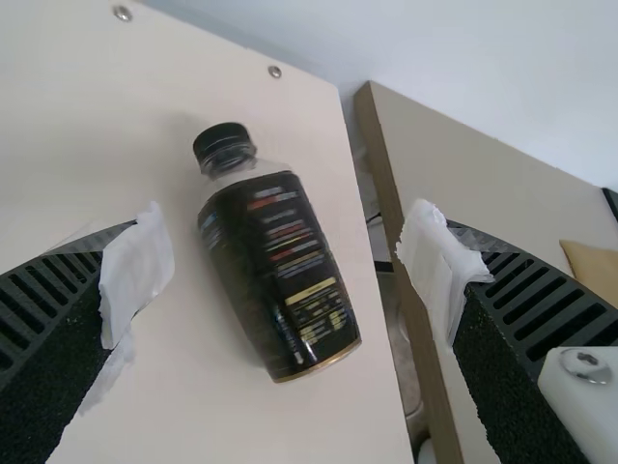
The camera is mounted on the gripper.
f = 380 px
Looking at this photo, what's the depth of the spot at pixel (303,264)? No need to be exact. Don't use digits. twenty-four centimetres
Looking at this photo, what's the depth of the spot at pixel (295,238)? No need to be exact. Don't use digits. twenty-four centimetres
Looking at this photo, what's the depth of the spot at pixel (207,205)? No need to be exact. Don't use digits. twenty-five centimetres
Looking at this photo, what's the depth of the spot at pixel (329,323)? No need to be exact. Don't use digits. twenty-four centimetres
Looking at this photo, what's the depth of the spot at pixel (111,32)? No need to be exact. Don't use digits. twenty-nine centimetres
